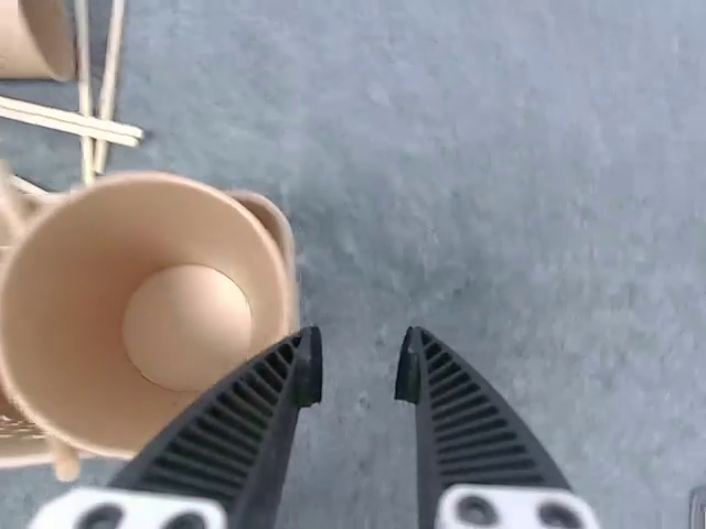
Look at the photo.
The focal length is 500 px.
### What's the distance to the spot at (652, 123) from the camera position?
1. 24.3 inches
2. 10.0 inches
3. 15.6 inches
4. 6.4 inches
3

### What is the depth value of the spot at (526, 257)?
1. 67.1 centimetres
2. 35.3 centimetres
2

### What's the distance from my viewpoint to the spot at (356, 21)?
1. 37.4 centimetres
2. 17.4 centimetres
1

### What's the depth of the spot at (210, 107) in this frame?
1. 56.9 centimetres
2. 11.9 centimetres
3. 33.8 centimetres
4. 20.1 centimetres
3

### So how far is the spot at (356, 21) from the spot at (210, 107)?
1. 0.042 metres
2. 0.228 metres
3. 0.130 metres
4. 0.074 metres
3

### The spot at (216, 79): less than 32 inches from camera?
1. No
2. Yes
2

